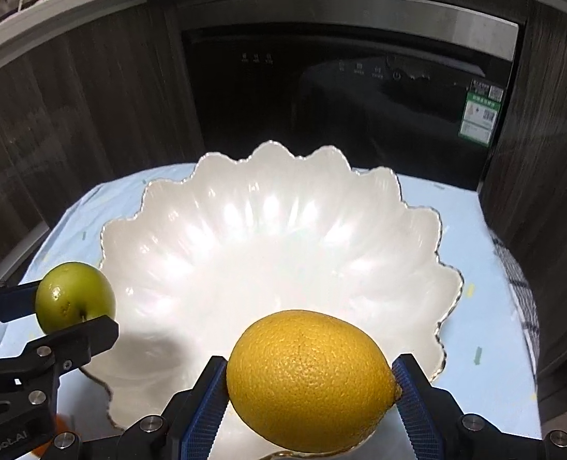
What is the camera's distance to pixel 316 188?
0.992ft

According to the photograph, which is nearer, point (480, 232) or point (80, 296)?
point (80, 296)

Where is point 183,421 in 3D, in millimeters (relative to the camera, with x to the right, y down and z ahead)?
(-28, 50, 72)

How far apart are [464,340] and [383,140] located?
1.074 feet

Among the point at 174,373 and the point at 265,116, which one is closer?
the point at 174,373

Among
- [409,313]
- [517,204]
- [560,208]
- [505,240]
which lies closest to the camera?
[409,313]

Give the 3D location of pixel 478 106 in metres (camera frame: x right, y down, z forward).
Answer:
(0.234, -0.164, 0.322)

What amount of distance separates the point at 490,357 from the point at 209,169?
0.999 feet

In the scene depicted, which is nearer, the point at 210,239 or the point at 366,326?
the point at 366,326

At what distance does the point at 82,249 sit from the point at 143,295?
150 mm

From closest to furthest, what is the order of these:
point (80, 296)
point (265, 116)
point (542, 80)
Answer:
1. point (80, 296)
2. point (542, 80)
3. point (265, 116)

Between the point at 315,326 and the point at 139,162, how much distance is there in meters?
0.666

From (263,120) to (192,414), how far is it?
1.848 feet

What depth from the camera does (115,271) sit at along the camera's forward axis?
24.5 centimetres

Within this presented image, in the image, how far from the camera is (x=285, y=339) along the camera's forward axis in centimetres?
9.3

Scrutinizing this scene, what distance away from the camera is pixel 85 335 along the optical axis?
0.121 m

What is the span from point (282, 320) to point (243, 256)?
0.646 feet

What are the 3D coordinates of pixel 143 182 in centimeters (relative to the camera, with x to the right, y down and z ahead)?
(-19.7, -7.2, 41.8)

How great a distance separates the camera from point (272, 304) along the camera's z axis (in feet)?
0.838

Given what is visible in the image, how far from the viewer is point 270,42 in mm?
450

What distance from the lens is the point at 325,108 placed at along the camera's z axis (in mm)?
479

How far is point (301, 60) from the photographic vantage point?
17.50 inches

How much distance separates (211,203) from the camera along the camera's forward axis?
31.1cm
